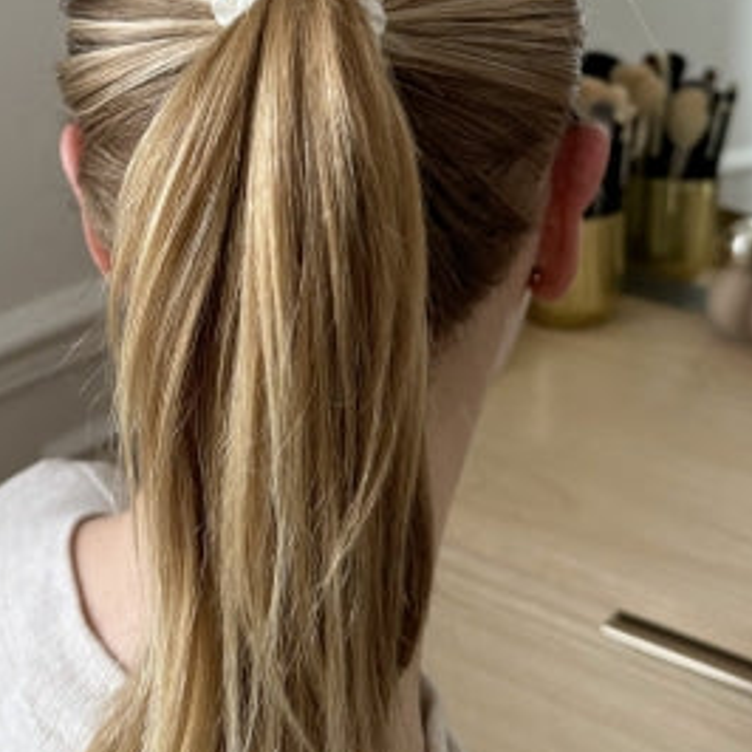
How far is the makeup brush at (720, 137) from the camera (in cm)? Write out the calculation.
Edge pixels: (729, 84), (708, 179)
Physical span parallel to the image plane ≈ 8.8 cm
Span in pixels = √((729 − 708)² + (179 − 84)²) = 97 px
Focal length ≈ 1530 px
Distance from the camera = focal length × physical span ÷ span in pixels = 1530 × 8.8 ÷ 97 = 138.8 cm
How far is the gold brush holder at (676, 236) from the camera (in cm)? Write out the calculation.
Edge pixels: (683, 178), (683, 281)
Physical span parallel to the image plane ≈ 9.4 cm
Span in pixels = 281 − 178 = 103 px
Distance from the camera = focal length × physical span ÷ span in pixels = 1530 × 9.4 ÷ 103 = 139.6 cm
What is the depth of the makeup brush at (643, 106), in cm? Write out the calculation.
Edge pixels: (622, 59), (643, 161)
Physical span parallel to the image plane ≈ 9.3 cm
Span in pixels = √((643 − 622)² + (161 − 59)²) = 104 px
Distance from the camera = focal length × physical span ÷ span in pixels = 1530 × 9.3 ÷ 104 = 136.8 cm
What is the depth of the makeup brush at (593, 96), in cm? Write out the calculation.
Edge pixels: (592, 76), (592, 117)
Physical span parallel to the image plane ≈ 3.5 cm
Span in pixels = 117 − 76 = 41 px
Distance from the camera = focal length × physical span ÷ span in pixels = 1530 × 3.5 ÷ 41 = 130.6 cm
